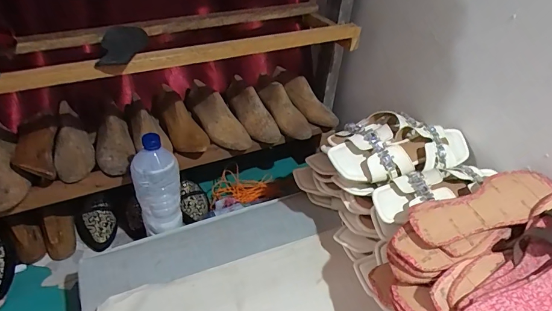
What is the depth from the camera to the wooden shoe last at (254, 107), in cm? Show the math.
Edges: (234, 75), (278, 142)
Actual span across the view ≈ 19.6 cm
Span in the image = √((278 − 234)² + (142 − 75)²) = 80 px
Focal length ≈ 370 px
Distance = focal length × actual span ÷ span in the image = 370 × 19.6 ÷ 80 = 90.7 cm
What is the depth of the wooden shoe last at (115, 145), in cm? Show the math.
Edges: (115, 115), (115, 176)
Actual span across the view ≈ 12.3 cm
Span in the image = 176 − 115 = 61 px
Distance = focal length × actual span ÷ span in the image = 370 × 12.3 ÷ 61 = 74.6 cm
